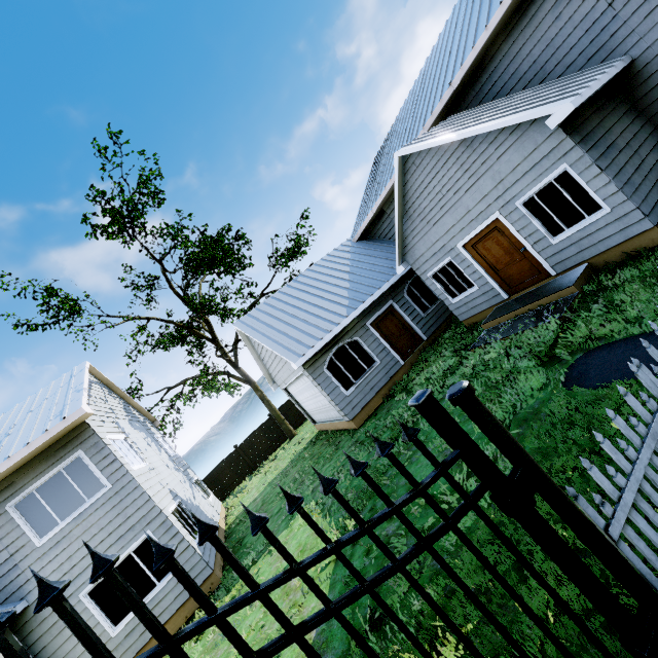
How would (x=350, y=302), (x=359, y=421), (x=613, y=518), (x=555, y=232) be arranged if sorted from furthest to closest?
(x=350, y=302), (x=359, y=421), (x=555, y=232), (x=613, y=518)

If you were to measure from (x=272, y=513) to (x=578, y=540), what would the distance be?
398 inches

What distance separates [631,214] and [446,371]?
216 inches

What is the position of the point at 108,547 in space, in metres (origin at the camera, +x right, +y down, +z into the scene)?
(-5.99, 5.93, 8.93)

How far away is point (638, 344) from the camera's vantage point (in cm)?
509

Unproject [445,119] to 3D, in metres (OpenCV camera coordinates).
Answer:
(3.92, -7.03, 11.05)

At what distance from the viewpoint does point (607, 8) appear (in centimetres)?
724

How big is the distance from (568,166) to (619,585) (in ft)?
24.4

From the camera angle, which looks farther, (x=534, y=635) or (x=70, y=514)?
(x=70, y=514)

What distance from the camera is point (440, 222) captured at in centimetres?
1010

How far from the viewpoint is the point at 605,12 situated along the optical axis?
23.9ft

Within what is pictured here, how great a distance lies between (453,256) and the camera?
10.5 m

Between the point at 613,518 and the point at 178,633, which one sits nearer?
the point at 178,633

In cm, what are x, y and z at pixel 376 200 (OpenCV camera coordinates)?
(213, -571, 1466)

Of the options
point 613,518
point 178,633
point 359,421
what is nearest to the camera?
point 178,633

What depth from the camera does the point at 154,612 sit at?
8.79 m

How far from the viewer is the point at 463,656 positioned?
3402mm

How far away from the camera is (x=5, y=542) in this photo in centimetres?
839

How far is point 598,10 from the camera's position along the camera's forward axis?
7332 mm

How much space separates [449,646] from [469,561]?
93 cm

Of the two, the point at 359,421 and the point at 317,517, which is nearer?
the point at 317,517

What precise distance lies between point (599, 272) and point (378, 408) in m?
7.79

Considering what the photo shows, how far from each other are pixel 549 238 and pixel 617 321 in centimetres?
316
